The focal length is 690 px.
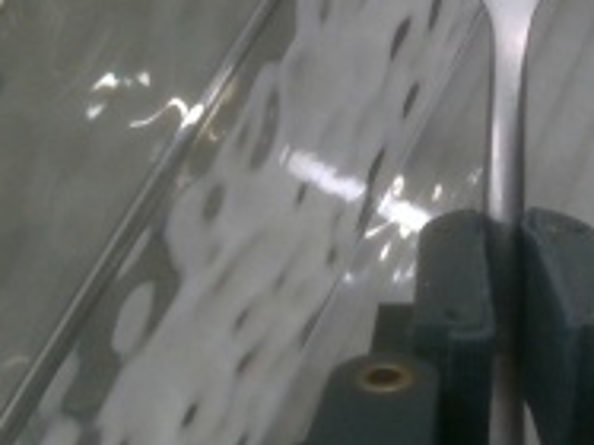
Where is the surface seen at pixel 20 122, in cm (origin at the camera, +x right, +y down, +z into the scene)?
(-4.7, -1.7, 13.1)

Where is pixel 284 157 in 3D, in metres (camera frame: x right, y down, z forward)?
(-0.002, -0.017, 0.181)

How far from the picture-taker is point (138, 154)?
15.8cm

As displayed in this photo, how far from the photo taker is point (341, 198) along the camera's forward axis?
0.565 feet

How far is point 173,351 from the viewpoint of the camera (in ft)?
0.57

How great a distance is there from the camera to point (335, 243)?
170 millimetres

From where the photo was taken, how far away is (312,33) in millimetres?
189

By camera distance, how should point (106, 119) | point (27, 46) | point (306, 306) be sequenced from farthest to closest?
point (306, 306) > point (106, 119) > point (27, 46)

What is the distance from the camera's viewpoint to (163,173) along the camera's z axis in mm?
168

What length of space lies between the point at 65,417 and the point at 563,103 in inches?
5.50

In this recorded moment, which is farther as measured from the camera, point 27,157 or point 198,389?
point 198,389

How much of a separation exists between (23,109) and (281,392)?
0.08m

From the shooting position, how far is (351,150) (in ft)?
0.57

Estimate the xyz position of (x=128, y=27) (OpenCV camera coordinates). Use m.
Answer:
(-0.031, -0.038, 0.142)

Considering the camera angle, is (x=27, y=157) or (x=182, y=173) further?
(x=182, y=173)

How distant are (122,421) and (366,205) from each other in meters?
0.08

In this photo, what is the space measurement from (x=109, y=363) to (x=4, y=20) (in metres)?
0.09

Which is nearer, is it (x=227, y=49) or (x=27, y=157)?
(x=27, y=157)

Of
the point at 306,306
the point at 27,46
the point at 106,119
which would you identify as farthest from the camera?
the point at 306,306

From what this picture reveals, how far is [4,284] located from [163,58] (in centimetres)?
5.4

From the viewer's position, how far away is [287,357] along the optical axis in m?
0.17

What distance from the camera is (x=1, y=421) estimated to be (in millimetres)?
158
